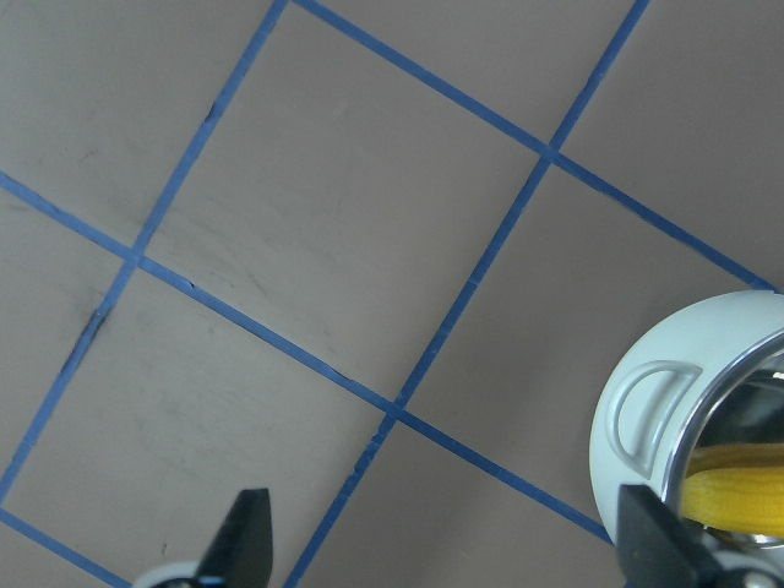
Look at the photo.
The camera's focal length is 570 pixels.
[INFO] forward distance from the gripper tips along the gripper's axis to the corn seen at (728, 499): 204 mm
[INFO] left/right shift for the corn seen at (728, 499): right: 208 mm
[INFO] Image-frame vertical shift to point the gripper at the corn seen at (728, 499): down
